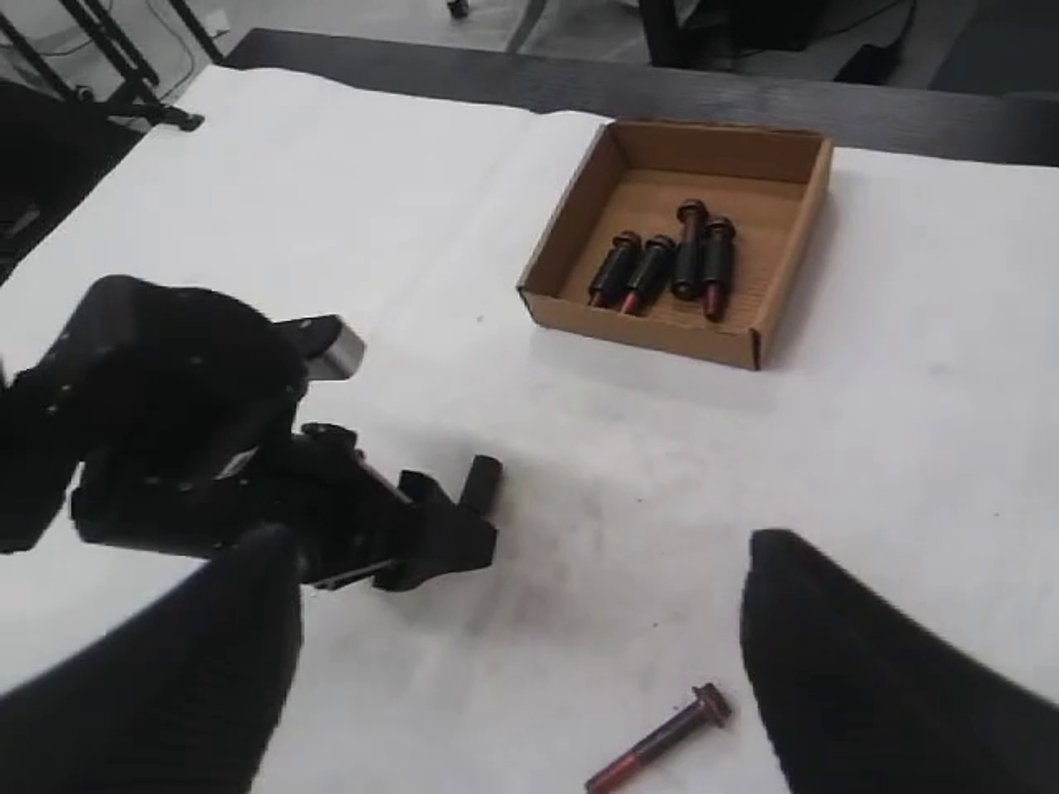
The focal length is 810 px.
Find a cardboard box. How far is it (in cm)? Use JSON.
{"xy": [763, 177], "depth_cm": 55.1}
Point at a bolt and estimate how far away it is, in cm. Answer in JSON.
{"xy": [712, 710], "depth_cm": 36.7}
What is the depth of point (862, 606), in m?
0.09
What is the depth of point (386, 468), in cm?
50.8
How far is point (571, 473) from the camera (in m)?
0.47
